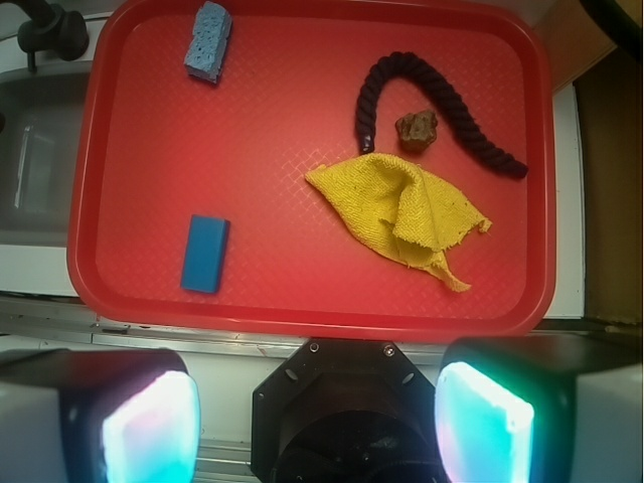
red tray position in the image: (303, 317)
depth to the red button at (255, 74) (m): Not found
pixel of the brown rock: (416, 129)
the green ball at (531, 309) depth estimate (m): Not in view
the crumpled yellow cloth z-depth (m): 0.256
